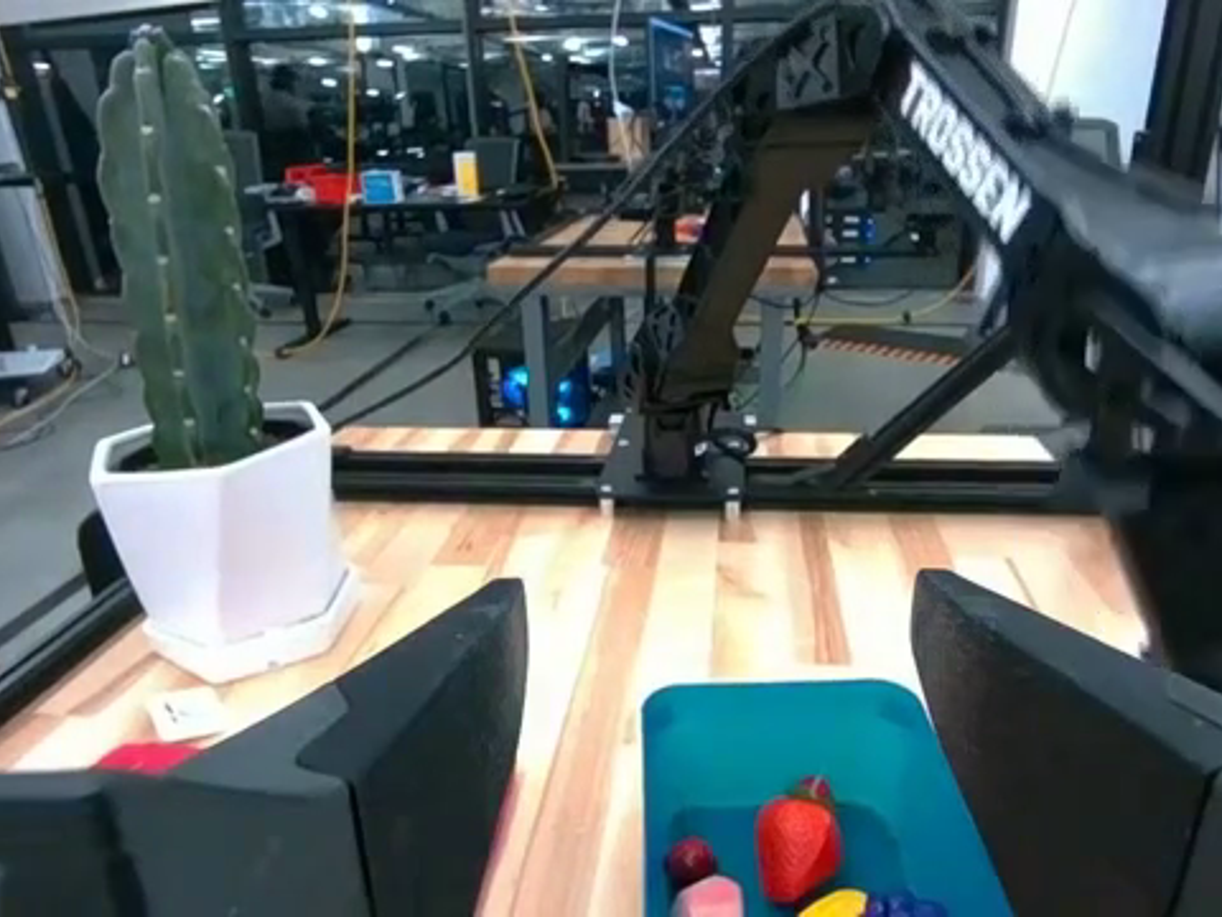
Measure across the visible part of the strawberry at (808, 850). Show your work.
True span ≈ 3.5 cm
Endpoints: (759, 850), (841, 850)
Apparent span = 841 − 759 = 82 px
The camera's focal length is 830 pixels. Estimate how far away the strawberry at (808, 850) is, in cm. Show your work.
Distance = focal length × true span / apparent span = 830 × 3.5 / 82 = 35.4 cm
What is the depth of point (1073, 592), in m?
0.589
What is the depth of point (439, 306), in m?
4.431
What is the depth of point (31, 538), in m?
2.474
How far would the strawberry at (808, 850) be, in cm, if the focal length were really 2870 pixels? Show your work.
Distance = focal length × true span / apparent span = 2870 × 3.5 / 82 = 122.5 cm
